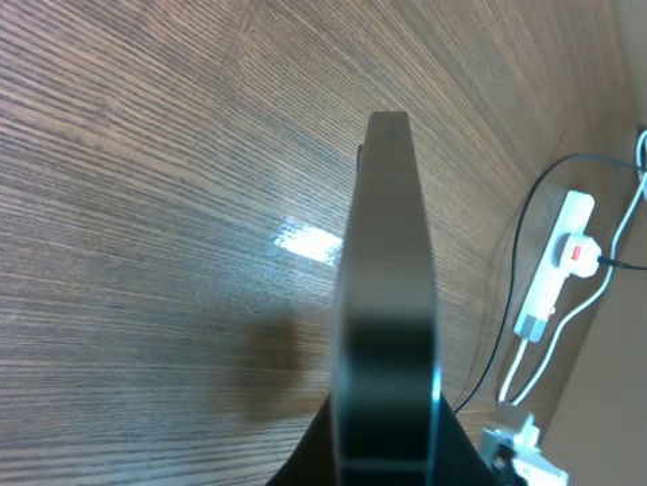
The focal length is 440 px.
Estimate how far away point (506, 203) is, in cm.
44.7
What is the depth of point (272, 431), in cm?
29.2
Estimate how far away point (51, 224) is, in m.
0.166
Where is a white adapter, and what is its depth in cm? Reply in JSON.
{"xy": [570, 254], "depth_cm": 53.4}
